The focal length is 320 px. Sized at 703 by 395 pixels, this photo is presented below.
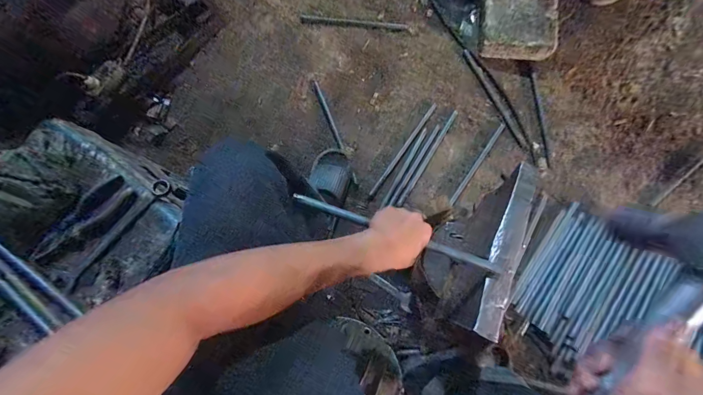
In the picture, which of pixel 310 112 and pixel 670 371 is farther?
pixel 310 112

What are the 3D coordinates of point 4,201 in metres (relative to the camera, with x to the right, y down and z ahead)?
(-0.498, 0.006, 0.461)

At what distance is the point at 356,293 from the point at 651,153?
94.6 centimetres

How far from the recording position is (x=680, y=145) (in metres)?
0.938

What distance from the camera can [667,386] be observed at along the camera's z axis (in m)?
0.225

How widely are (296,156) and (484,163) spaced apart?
0.532 metres

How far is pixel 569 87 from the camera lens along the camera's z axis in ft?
3.188

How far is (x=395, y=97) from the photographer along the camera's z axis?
95.7 centimetres

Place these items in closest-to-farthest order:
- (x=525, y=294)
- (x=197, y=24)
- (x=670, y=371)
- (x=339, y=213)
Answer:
(x=670, y=371)
(x=339, y=213)
(x=525, y=294)
(x=197, y=24)

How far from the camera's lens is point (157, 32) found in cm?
93.9

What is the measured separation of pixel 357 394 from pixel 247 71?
0.888 metres

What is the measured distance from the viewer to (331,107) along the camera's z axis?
0.942 metres

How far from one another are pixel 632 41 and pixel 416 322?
1.090 m

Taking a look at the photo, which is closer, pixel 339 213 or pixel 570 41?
pixel 339 213

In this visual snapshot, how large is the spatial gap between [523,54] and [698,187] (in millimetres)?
616

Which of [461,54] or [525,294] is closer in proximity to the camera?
[525,294]

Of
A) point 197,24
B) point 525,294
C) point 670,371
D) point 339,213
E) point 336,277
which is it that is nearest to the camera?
point 670,371

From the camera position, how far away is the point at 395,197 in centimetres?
87.7

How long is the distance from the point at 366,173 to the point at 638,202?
2.540 ft

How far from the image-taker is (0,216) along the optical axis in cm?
46.8

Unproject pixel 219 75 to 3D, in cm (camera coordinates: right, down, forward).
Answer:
(-39.0, -36.0, 94.6)

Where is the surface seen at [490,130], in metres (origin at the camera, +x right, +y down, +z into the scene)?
(0.405, -0.197, 0.936)

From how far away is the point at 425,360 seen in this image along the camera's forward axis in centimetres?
77.4
